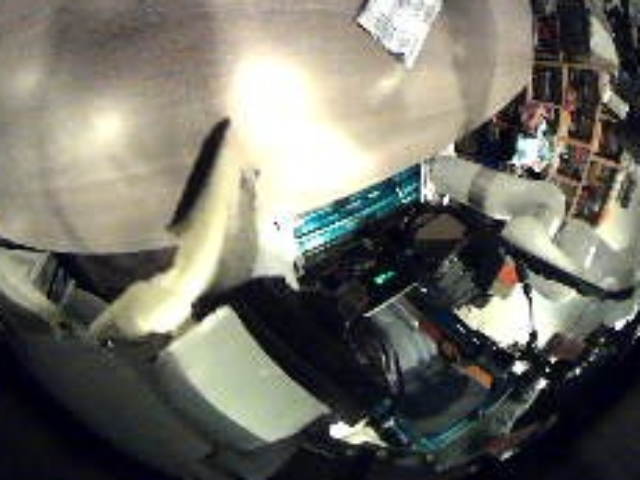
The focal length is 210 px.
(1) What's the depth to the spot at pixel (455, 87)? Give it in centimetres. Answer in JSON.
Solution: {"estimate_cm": 25}
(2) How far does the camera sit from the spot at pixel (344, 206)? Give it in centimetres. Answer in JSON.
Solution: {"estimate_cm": 43}
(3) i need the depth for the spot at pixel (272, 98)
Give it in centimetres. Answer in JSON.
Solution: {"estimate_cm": 17}
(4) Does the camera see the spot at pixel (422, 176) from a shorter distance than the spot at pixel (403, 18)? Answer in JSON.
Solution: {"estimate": false}
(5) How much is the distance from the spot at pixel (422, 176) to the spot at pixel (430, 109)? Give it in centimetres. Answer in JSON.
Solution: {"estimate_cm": 21}
